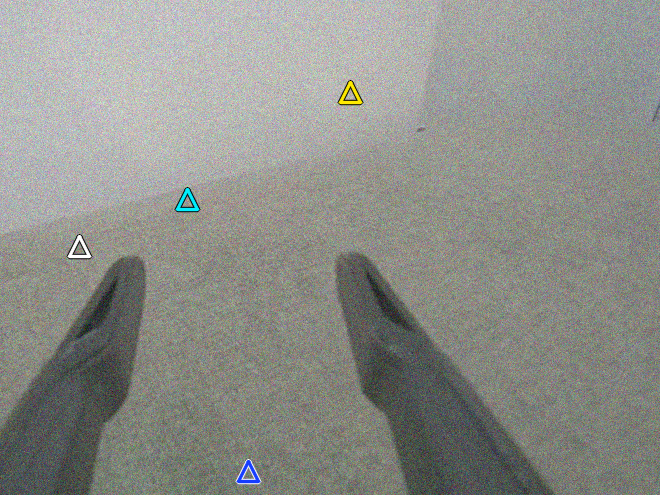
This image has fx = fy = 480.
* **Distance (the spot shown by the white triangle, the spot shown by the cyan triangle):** 7.4 cm
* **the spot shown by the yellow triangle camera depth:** 58.3 cm
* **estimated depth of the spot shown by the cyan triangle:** 29.5 cm
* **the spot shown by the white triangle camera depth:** 24.6 cm
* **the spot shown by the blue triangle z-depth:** 15.0 cm
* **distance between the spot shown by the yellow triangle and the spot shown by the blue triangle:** 50.5 cm
